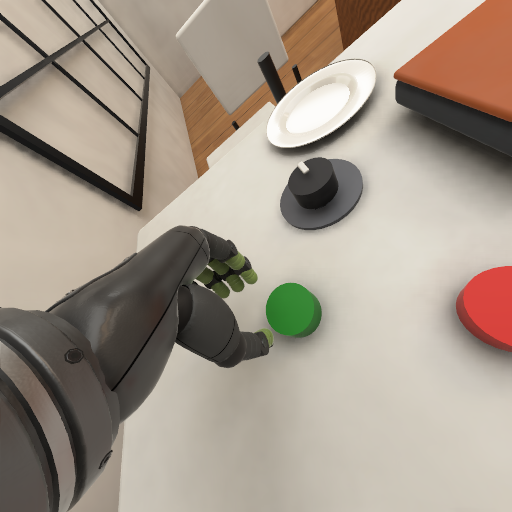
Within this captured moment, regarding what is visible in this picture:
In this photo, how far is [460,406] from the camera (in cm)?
14.5

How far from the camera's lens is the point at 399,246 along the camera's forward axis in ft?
0.67

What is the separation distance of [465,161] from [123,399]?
12.39 inches

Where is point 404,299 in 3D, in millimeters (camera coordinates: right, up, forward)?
(134, -39, 186)

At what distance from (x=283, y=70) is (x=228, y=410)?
2.73 metres

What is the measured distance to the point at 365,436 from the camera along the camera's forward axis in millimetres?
164

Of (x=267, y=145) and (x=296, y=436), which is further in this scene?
(x=267, y=145)

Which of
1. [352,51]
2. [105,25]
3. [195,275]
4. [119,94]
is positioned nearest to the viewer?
[195,275]

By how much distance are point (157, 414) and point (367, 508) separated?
0.25m

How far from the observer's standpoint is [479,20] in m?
0.20

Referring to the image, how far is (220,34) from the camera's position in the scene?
0.91 m

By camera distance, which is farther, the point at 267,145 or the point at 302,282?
the point at 267,145

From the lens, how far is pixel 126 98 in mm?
1699

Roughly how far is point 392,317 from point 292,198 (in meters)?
0.19

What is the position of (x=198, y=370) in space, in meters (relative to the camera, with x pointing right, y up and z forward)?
(-0.076, -0.152, 0.274)

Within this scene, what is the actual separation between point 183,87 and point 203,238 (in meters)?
4.64

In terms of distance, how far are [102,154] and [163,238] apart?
4.260 feet

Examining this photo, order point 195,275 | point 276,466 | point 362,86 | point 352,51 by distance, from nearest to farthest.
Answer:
point 195,275, point 276,466, point 362,86, point 352,51

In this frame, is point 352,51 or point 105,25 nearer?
point 352,51

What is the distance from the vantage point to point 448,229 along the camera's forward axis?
0.619 feet

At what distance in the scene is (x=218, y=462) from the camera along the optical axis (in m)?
0.21

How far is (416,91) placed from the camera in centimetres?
21.5

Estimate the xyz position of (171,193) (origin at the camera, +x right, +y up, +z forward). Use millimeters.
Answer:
(-593, 439, 1447)
